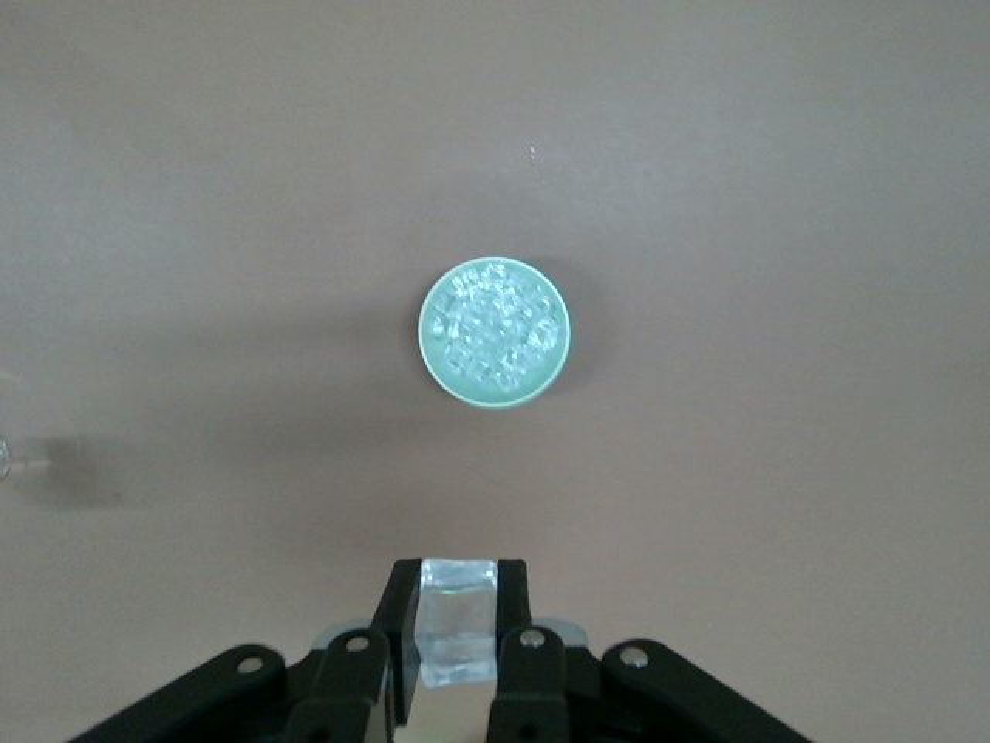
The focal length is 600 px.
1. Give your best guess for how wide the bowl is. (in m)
0.14 m
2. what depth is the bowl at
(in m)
0.54 m
